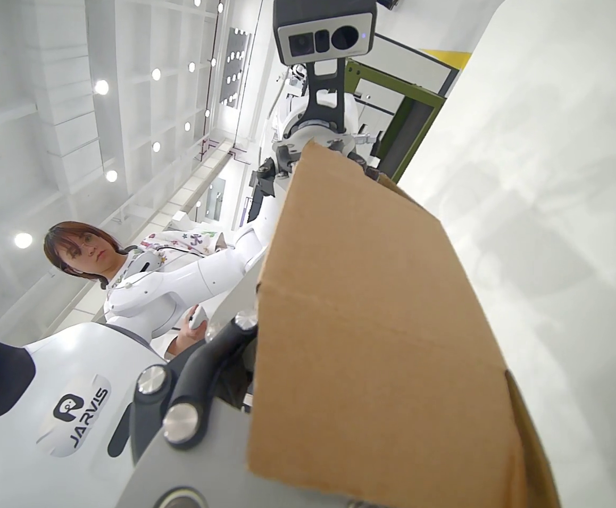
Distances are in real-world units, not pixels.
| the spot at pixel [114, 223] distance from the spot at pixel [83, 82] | 2.66 m |
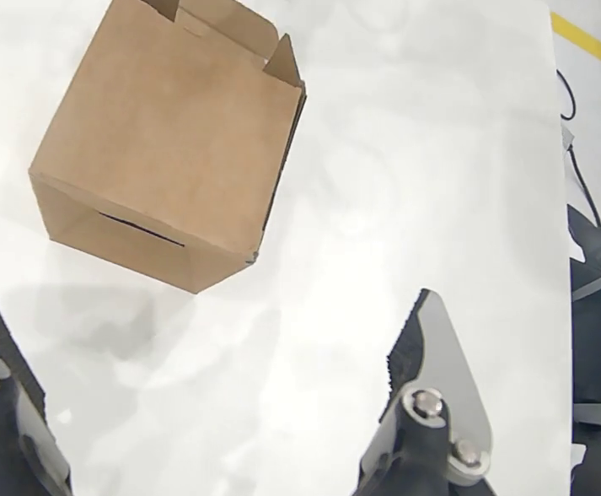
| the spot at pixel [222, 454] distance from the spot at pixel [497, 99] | 0.36 m |
